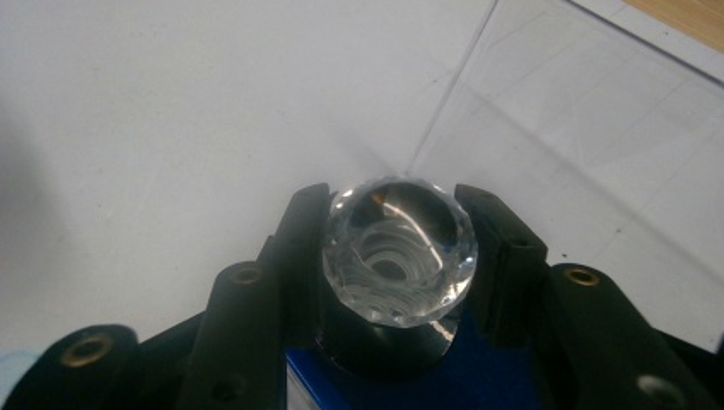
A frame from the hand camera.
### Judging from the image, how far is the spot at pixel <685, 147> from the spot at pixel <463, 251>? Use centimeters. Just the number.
18.6

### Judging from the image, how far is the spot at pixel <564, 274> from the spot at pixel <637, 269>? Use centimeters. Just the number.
12.1

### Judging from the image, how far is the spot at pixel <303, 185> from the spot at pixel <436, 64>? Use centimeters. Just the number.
11.1

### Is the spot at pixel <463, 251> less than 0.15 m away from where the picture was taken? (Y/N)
Y.

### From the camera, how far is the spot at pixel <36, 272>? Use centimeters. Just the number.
15.7

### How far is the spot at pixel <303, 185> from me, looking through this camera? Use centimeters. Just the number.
17.8

